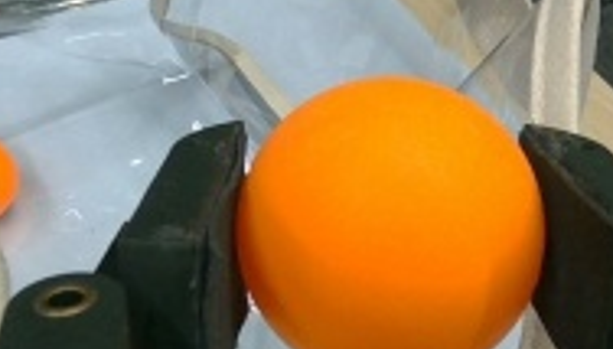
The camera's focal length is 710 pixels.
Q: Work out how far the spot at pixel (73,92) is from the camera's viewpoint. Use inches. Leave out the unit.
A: 14.4
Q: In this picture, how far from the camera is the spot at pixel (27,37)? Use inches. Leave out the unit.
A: 15.0
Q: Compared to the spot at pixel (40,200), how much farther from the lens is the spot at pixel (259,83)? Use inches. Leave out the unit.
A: 2.1
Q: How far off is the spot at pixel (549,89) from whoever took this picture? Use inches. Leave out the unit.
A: 5.8
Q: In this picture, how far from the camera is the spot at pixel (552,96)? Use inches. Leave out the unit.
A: 5.8
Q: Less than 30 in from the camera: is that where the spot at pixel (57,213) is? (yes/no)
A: yes
